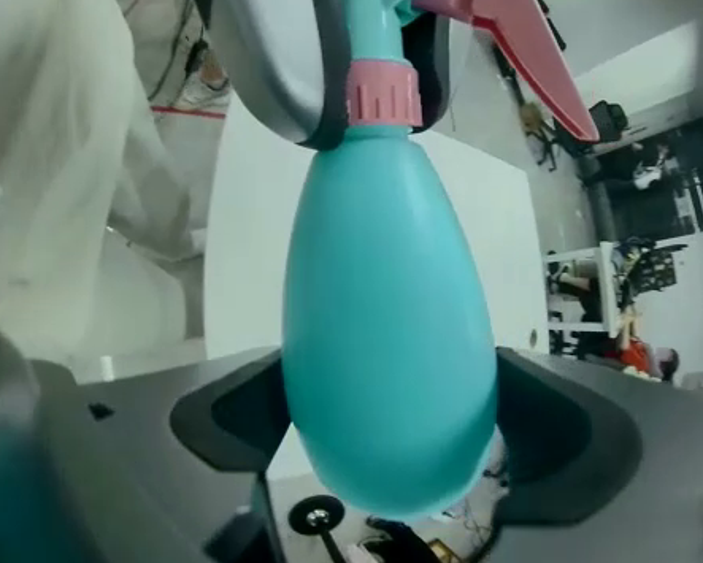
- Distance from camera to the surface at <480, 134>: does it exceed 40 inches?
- yes
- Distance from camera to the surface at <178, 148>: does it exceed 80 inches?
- no
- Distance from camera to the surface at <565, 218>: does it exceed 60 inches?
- yes
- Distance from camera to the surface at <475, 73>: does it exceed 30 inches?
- yes
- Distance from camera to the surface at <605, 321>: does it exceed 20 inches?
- yes
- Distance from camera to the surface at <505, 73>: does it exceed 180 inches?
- no
